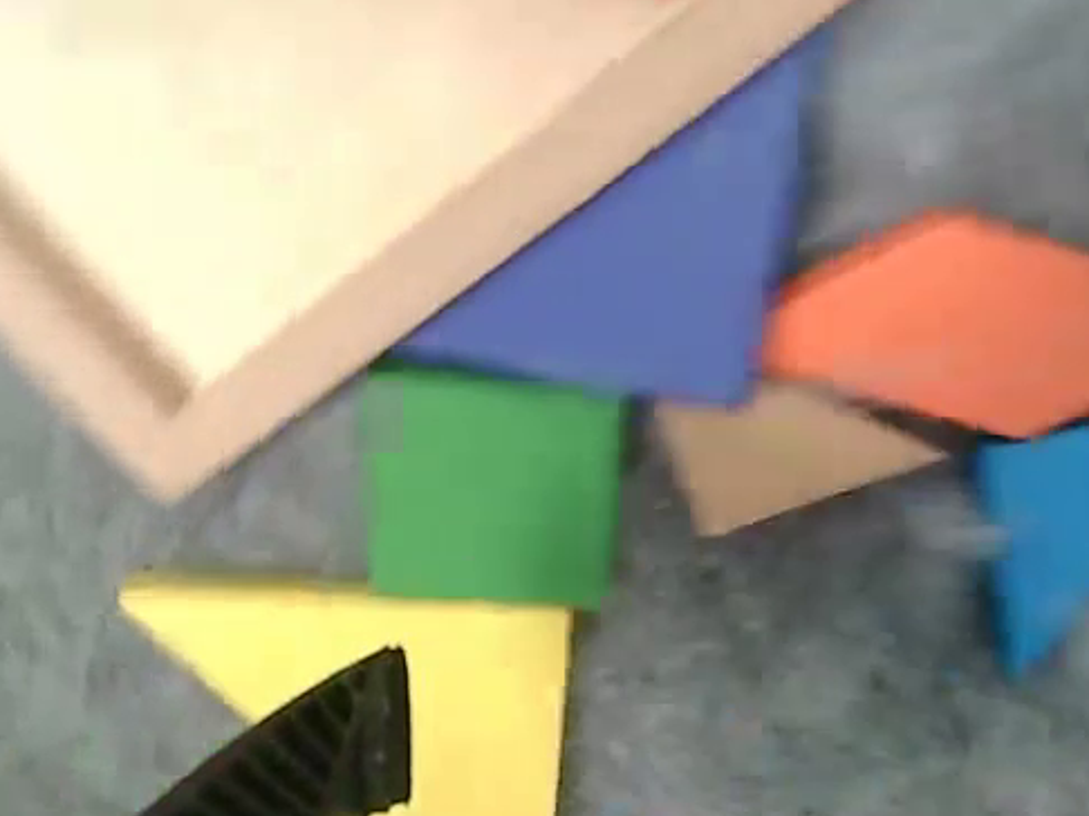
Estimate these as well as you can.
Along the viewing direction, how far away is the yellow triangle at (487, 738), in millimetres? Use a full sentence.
In camera coordinates, the yellow triangle at (487, 738) has a depth of 168 millimetres.
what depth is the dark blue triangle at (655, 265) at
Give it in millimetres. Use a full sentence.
Relative to the camera, the dark blue triangle at (655, 265) sits at a depth of 132 millimetres.
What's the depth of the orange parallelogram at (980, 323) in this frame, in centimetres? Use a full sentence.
Seen from the camera, the orange parallelogram at (980, 323) lies at a depth of 13.8 centimetres.
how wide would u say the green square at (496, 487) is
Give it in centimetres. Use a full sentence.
Side to side, the width of the green square at (496, 487) is about 3.7 centimetres.
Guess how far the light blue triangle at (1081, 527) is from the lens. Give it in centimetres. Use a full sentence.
Along the camera's viewing axis, the light blue triangle at (1081, 527) is 15.5 centimetres out.
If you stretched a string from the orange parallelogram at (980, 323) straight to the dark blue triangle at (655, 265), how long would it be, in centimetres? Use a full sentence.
The distance separating the orange parallelogram at (980, 323) and the dark blue triangle at (655, 265) is roughly 4.6 centimetres.
